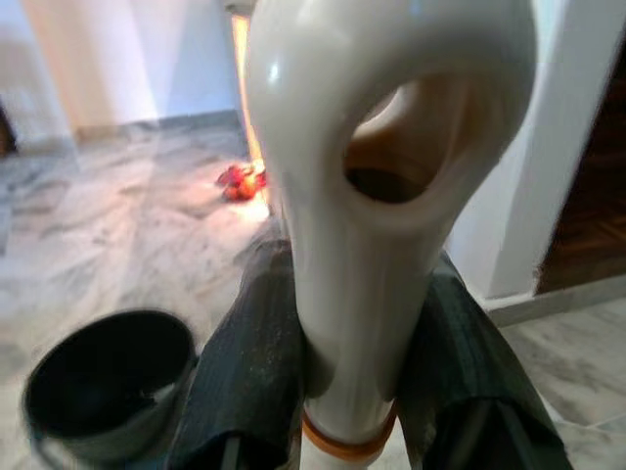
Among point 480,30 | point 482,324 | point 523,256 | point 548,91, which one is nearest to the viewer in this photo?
point 480,30

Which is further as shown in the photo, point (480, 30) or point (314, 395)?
point (314, 395)

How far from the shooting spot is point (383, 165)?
2.47 inches

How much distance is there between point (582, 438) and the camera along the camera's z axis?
2.725ft

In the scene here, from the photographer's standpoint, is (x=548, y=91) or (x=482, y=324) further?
(x=548, y=91)

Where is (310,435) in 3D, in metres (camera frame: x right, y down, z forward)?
(-0.001, 0.043, 0.086)

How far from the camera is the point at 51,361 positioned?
2.409ft

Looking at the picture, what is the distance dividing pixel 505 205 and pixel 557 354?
0.415 m

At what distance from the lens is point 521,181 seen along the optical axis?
86.2cm

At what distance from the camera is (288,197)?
5.7cm

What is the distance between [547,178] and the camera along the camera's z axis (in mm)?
869

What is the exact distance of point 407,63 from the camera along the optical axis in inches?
1.92

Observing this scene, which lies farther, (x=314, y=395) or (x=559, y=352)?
(x=559, y=352)

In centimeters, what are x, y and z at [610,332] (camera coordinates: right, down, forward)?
(77.8, 26.2, 105.2)

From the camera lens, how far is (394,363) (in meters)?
0.068

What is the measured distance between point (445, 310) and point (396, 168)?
0.026m

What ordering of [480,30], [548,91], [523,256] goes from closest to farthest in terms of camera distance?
1. [480,30]
2. [548,91]
3. [523,256]

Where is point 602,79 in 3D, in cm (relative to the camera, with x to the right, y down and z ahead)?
(56.6, -30.3, 79.0)

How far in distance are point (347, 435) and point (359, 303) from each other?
42 millimetres

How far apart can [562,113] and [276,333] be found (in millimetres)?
936

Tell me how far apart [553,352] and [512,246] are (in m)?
0.307

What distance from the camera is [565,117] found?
81.2cm

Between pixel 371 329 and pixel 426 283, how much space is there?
0.011 m
